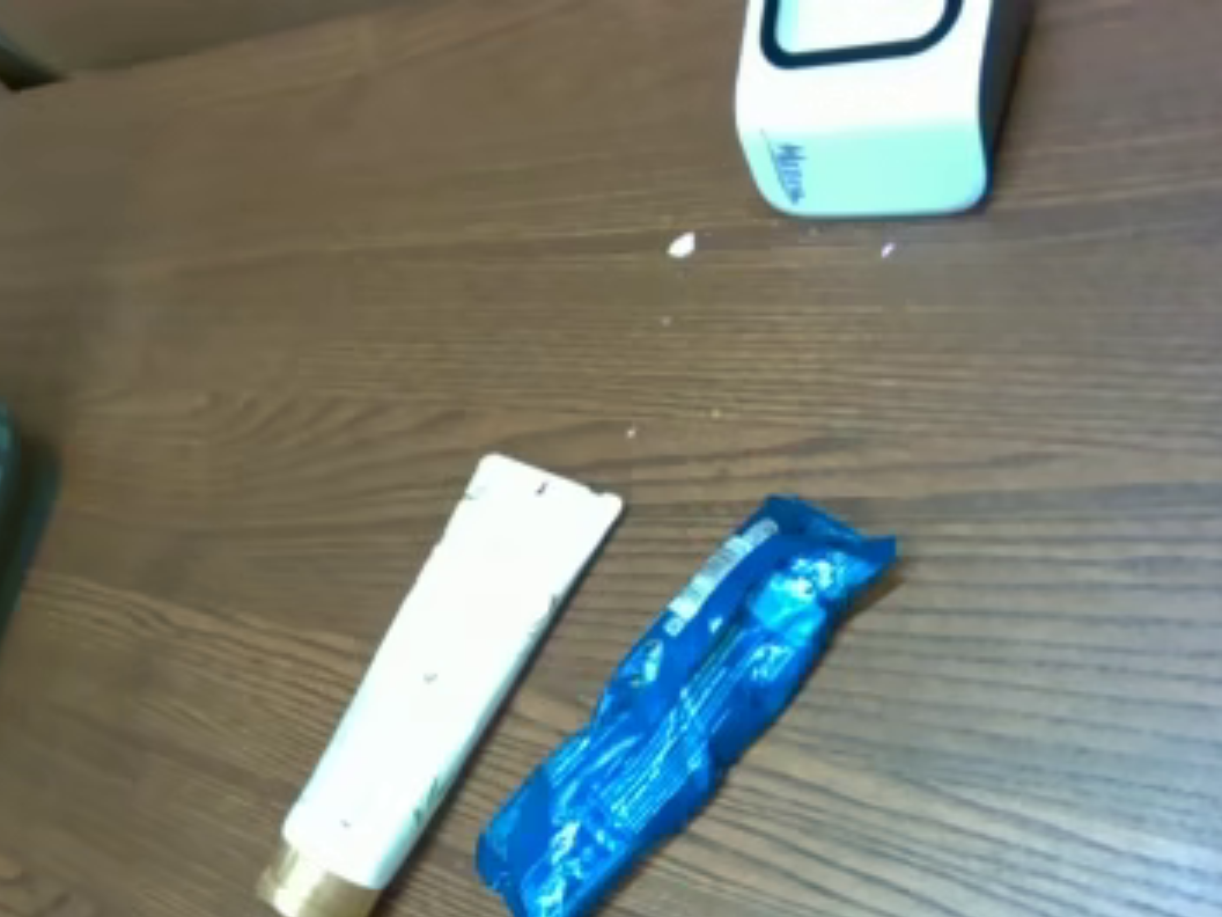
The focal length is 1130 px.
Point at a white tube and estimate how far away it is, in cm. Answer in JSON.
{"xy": [529, 522], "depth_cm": 47.7}
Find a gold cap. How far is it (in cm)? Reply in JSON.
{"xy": [321, 901], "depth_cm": 45.1}
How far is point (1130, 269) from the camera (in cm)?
38.9
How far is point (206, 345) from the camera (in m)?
0.668
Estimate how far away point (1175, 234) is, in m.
0.384
